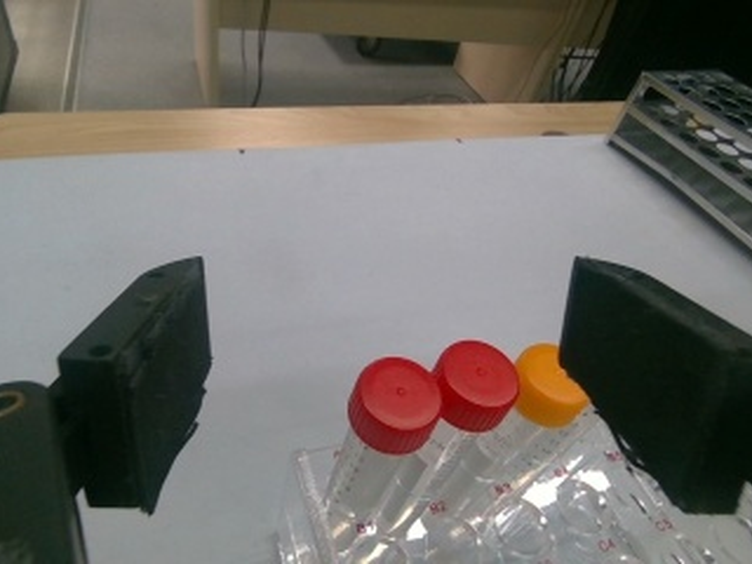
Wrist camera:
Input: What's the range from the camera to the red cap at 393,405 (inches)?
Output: about 4.6 inches
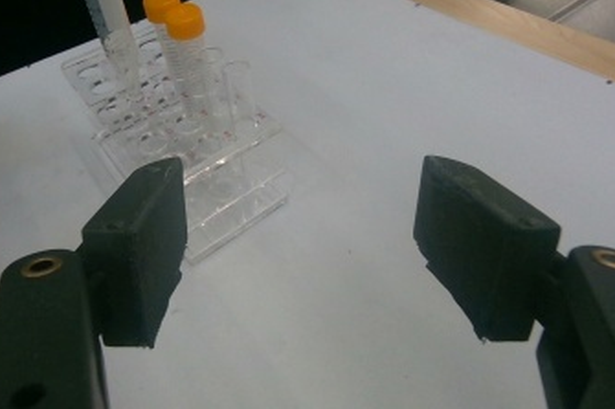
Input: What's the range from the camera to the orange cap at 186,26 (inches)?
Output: about 8.4 inches
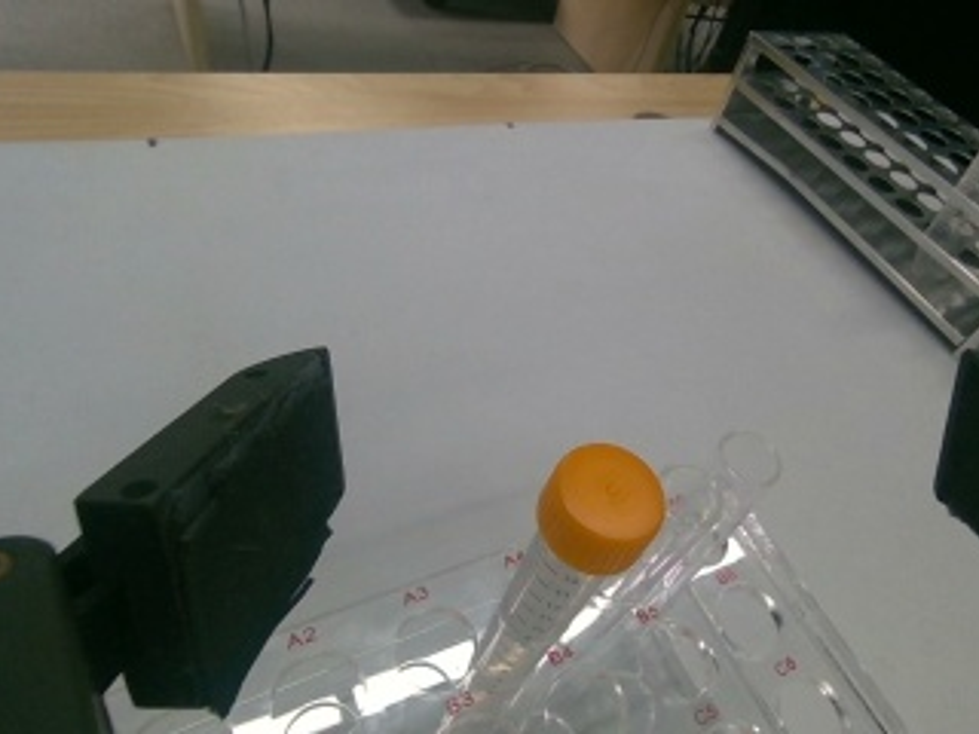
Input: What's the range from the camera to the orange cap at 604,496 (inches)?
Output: about 4.5 inches
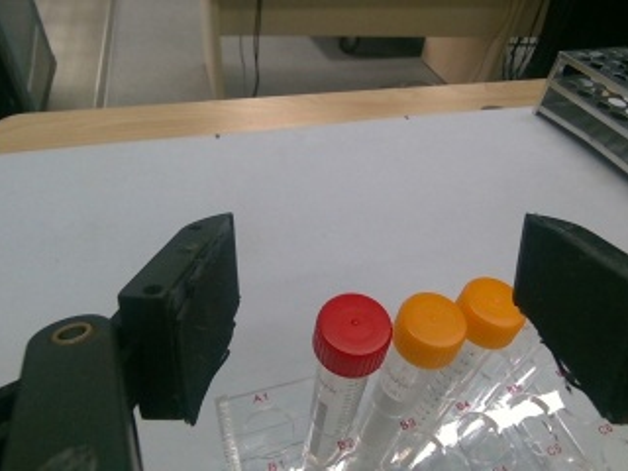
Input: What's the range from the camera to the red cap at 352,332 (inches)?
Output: about 4.5 inches
